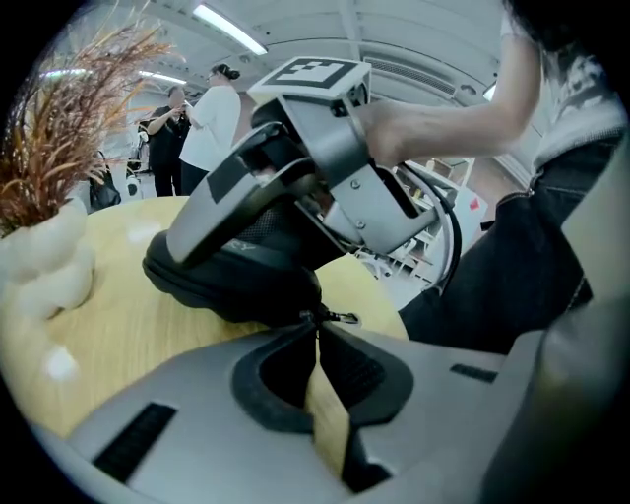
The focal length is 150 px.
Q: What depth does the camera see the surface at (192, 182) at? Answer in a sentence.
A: I'd estimate 88.2 centimeters.
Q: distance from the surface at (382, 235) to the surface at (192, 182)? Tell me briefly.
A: About 136.0 centimeters apart.
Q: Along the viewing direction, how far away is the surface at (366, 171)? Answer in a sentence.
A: I'd say 8.7 centimeters.
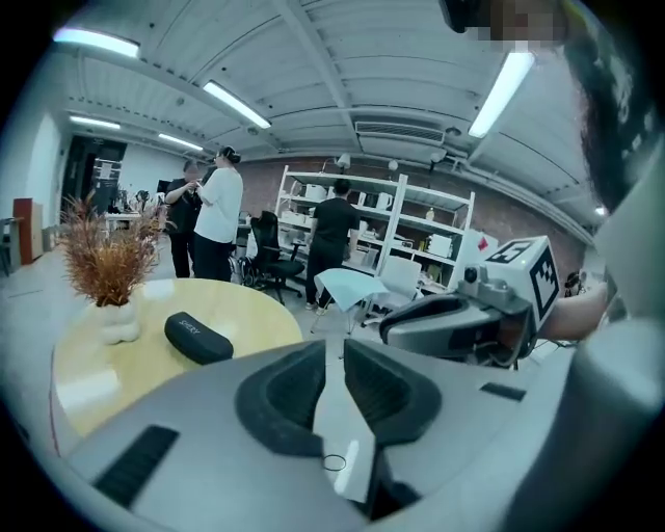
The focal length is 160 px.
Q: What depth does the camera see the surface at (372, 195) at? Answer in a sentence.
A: I'd estimate 208.6 centimeters.
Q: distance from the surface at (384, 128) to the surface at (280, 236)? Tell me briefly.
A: About 232.6 centimeters apart.
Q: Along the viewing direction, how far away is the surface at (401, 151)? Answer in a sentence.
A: I'd say 205.4 centimeters.
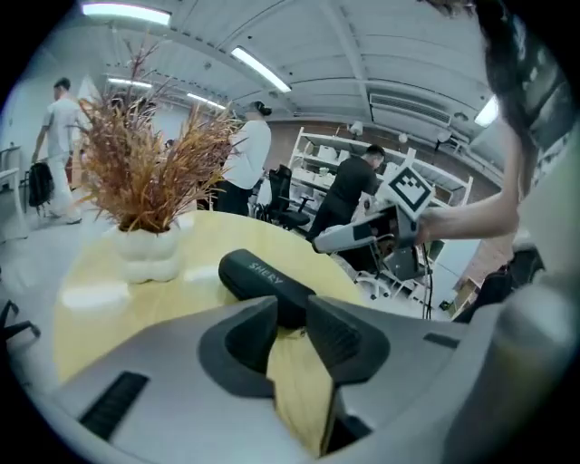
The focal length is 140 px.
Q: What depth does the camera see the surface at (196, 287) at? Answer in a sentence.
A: I'd estimate 17.4 centimeters.
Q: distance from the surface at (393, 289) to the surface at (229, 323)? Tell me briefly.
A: About 238.9 centimeters apart.
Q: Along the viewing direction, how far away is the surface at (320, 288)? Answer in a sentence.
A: I'd say 27.0 centimeters.
